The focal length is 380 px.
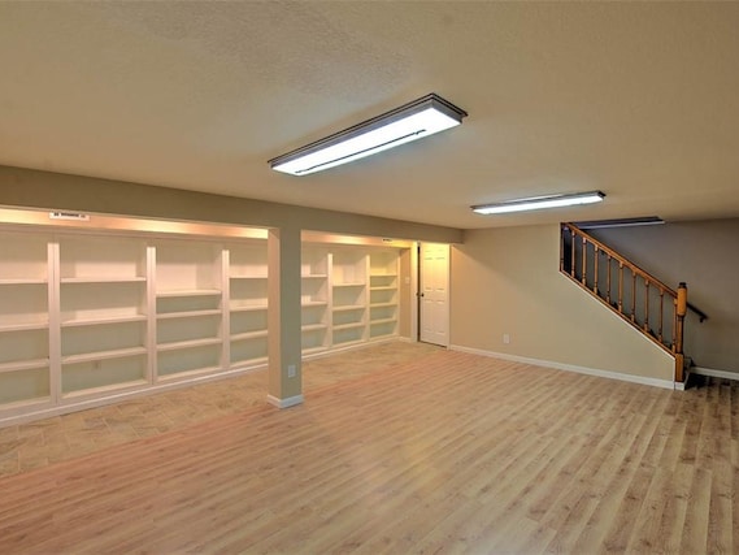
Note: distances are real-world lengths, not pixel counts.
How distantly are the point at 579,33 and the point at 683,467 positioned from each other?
133 inches

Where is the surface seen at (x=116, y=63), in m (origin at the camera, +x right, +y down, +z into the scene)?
(-0.84, -0.71, 1.27)

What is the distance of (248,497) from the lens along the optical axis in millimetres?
2576

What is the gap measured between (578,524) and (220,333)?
453cm

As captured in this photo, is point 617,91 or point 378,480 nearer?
point 617,91

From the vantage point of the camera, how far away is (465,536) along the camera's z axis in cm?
220

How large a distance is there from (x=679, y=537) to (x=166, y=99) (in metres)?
3.47

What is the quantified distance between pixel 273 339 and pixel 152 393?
172cm

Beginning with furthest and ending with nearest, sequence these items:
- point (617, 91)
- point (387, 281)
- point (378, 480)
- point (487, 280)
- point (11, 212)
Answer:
point (387, 281)
point (487, 280)
point (11, 212)
point (378, 480)
point (617, 91)

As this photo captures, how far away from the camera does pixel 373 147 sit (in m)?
1.99

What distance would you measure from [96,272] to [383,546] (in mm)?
4283

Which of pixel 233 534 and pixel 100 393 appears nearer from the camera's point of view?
pixel 233 534

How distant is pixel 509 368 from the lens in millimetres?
5796

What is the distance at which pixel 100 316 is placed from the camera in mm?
4475

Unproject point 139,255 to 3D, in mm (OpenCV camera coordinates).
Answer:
(-2823, -270, 4715)

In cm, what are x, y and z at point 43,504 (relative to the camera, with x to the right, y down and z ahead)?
(-212, 148, 250)

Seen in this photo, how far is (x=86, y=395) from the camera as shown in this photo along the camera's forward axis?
418 cm

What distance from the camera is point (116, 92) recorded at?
149 cm

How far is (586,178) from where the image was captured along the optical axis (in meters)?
2.86

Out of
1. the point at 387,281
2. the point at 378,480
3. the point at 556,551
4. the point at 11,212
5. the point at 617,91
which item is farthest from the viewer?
the point at 387,281

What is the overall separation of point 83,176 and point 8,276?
6.67ft

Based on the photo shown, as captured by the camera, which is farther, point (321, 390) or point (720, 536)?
point (321, 390)

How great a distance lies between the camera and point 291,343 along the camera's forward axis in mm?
4255
